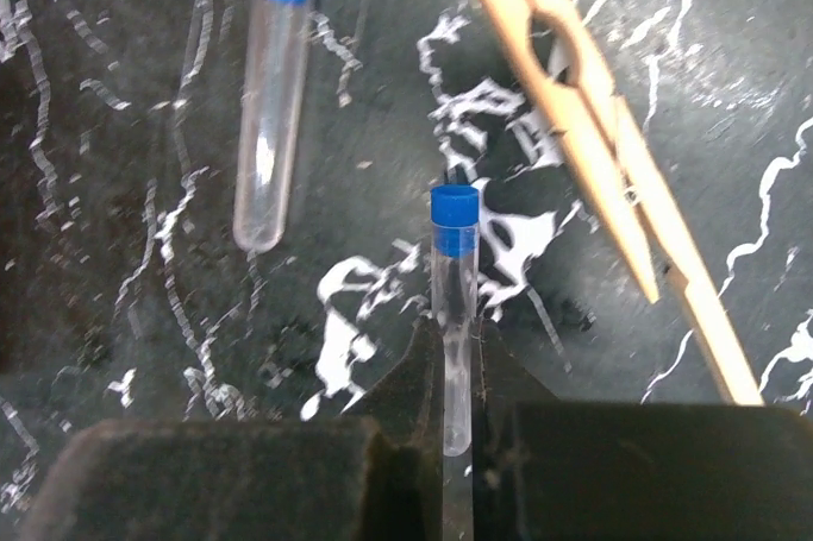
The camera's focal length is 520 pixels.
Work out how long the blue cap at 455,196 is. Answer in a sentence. The object referred to as the blue cap at 455,196 is roughly 1.9 centimeters long.
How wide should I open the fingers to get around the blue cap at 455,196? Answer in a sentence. From the image, the width of the blue cap at 455,196 is estimated at 1.2 centimeters.
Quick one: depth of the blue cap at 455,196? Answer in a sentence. The blue cap at 455,196 is at a depth of 12.9 centimeters.
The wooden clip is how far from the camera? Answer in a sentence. The wooden clip lies at roughly 12.0 centimeters from the camera.
